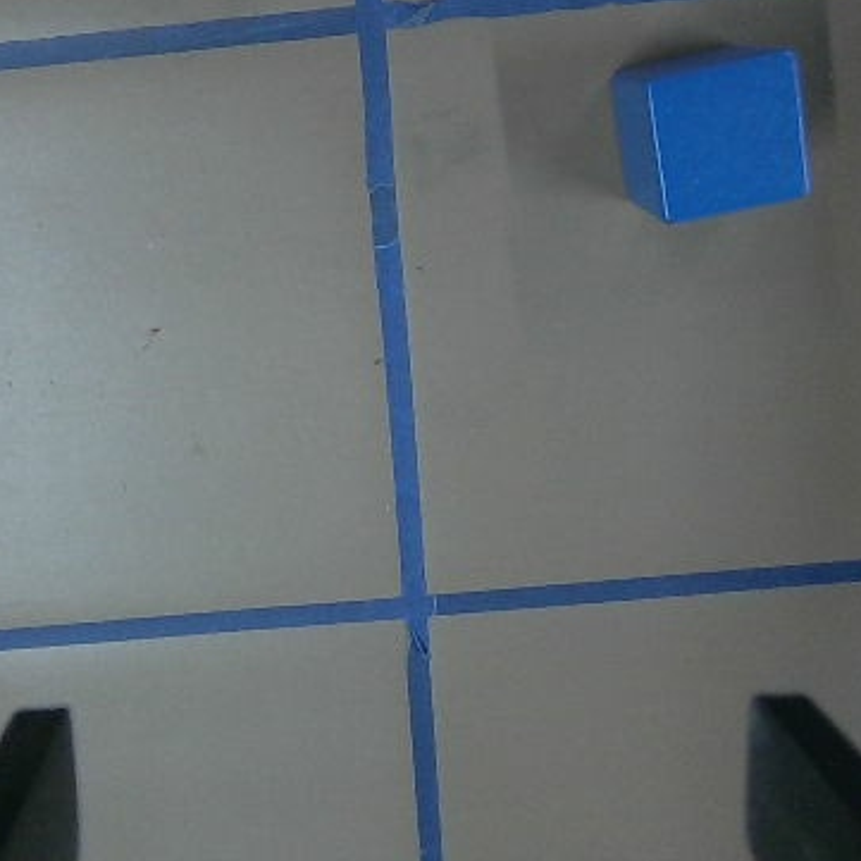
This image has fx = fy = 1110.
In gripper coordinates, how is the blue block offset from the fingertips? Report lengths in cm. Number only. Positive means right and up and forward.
(+11.4, +10.1, +21.5)

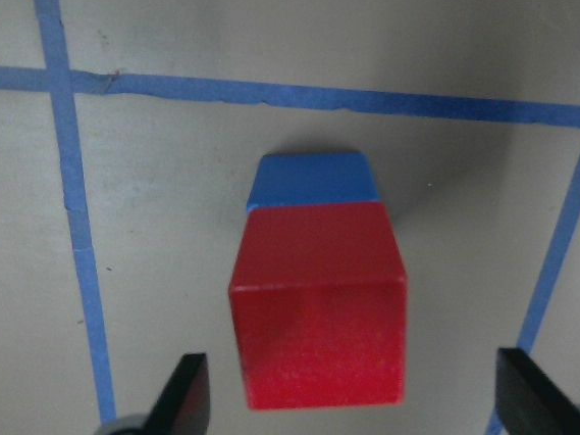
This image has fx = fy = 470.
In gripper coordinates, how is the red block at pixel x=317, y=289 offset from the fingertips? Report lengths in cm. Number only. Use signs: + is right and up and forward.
(-1.1, +3.5, -3.1)

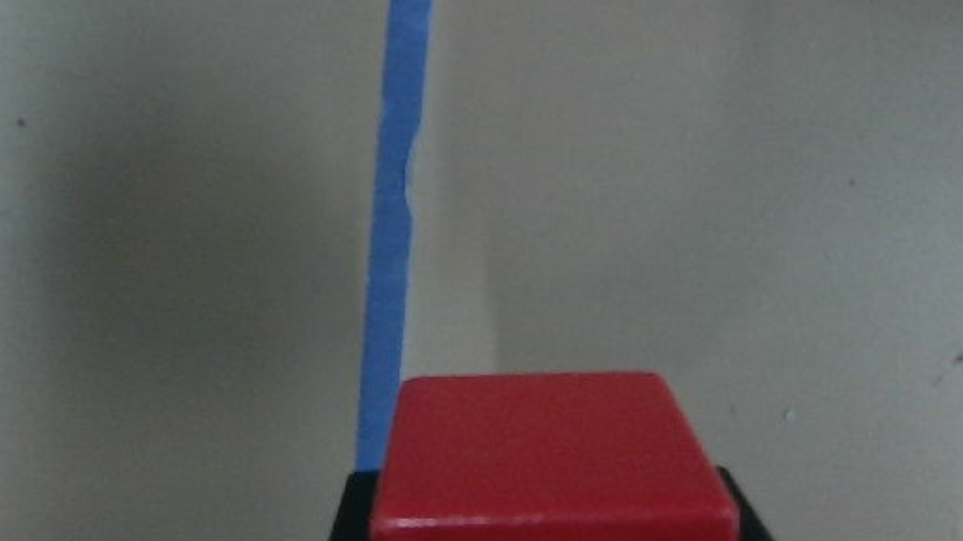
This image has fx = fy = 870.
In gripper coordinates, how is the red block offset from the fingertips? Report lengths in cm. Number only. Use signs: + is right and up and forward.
(+0.1, +1.8, -3.4)

